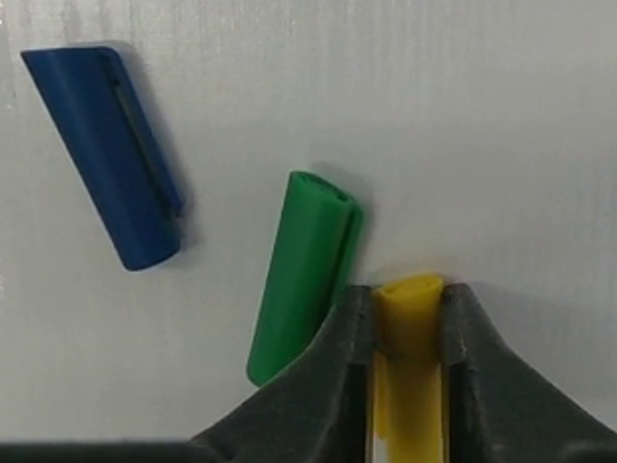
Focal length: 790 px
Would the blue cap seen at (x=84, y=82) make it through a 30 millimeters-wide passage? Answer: Yes
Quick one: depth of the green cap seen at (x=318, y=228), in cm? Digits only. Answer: 14
